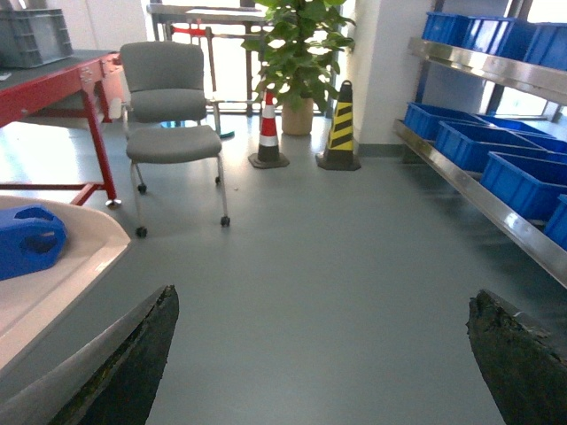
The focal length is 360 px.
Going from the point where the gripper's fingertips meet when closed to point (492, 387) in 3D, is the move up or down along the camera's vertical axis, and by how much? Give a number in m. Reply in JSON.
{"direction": "down", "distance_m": 0.020}

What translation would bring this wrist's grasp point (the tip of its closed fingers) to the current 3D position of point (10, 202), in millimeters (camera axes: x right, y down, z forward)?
(-260, -37, 215)

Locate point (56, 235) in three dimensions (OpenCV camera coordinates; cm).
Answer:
(-19.7, 1.5, 29.7)

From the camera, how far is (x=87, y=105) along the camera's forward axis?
6.139 ft

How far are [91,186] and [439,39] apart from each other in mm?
2270

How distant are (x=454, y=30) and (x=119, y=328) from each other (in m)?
2.421

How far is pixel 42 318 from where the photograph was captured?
0.801ft

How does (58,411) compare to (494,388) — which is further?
(494,388)

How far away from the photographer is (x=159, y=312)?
0.280 ft

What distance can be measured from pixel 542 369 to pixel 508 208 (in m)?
1.752

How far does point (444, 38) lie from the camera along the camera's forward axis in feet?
6.878

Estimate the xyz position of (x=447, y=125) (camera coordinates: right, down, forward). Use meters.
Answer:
(0.937, -0.555, 2.112)

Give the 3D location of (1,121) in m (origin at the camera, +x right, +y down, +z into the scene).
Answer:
(-1.010, -0.337, 1.235)

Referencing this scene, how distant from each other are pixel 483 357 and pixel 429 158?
2.345 metres

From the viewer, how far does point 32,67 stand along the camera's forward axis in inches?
63.93

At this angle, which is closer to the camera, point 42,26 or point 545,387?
point 545,387

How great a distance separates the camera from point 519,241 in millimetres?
1486

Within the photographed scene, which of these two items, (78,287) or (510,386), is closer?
(510,386)

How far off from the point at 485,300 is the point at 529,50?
1.848m

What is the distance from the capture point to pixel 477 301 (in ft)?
0.313

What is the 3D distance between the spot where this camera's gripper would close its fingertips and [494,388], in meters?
0.048

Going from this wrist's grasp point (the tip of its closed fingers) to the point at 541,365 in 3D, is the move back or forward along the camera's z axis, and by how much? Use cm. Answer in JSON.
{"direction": "back", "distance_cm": 2.8}

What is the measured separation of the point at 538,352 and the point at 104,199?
8.097ft

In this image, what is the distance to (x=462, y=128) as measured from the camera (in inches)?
85.55

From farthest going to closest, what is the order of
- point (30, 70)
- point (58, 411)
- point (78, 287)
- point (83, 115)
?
1. point (83, 115)
2. point (30, 70)
3. point (78, 287)
4. point (58, 411)

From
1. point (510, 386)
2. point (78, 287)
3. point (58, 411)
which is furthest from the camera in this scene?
point (78, 287)

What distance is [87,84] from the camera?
6.014ft
